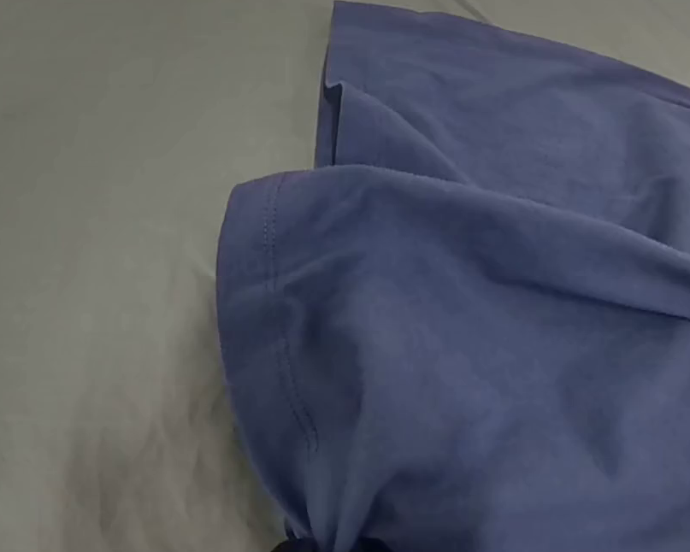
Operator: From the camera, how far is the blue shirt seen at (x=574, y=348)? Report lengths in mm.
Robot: 169 millimetres.
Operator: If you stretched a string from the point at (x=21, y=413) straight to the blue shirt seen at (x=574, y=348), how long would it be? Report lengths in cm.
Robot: 19.6 centimetres.
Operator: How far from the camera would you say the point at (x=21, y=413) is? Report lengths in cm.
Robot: 13.0 centimetres.
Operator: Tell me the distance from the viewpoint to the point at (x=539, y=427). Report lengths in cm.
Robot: 14.8 centimetres.
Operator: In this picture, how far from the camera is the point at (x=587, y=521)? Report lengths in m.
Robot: 0.131 metres.
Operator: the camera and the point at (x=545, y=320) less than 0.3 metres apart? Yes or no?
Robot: Yes.
